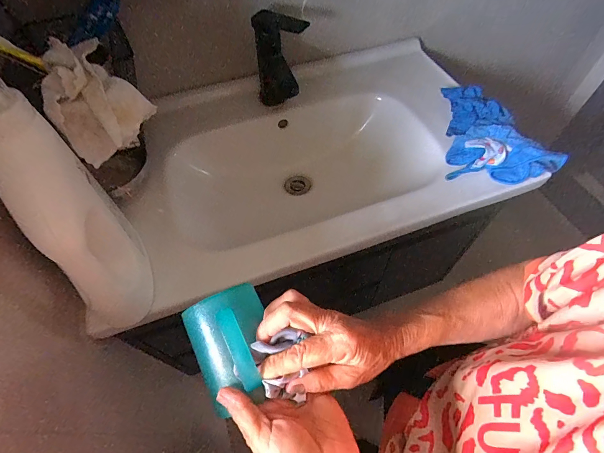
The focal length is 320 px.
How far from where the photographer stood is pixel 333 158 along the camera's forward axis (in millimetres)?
768

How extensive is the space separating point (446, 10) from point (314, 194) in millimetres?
467

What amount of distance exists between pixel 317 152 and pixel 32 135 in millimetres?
539

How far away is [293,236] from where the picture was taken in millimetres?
530

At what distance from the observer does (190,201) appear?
2.054 feet

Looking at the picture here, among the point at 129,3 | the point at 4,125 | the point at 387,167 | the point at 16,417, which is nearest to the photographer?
the point at 4,125

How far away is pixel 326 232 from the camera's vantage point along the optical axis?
0.53 metres

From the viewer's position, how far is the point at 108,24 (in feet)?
1.67

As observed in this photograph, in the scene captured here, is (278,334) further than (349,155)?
No

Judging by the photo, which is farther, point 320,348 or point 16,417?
point 16,417

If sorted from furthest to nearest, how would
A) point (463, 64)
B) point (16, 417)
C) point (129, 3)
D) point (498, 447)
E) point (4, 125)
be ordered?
point (463, 64) > point (129, 3) > point (16, 417) > point (4, 125) > point (498, 447)

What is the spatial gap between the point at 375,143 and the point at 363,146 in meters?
0.03

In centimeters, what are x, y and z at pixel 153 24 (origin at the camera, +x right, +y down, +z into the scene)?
(-27.6, -37.7, 60.5)

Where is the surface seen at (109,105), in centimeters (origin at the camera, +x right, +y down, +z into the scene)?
(-23.9, -15.1, 40.4)

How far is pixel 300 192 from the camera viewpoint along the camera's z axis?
2.518 ft

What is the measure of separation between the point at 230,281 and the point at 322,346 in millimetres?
274

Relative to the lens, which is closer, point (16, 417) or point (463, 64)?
point (16, 417)

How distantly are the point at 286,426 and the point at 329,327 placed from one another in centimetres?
8.1

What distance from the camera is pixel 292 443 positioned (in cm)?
23.2

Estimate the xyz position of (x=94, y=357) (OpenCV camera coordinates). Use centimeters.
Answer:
(-29.6, 18.8, 46.3)

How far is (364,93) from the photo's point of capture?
72.1cm

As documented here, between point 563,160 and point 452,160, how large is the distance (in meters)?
0.19

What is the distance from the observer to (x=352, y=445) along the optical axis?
24.5cm
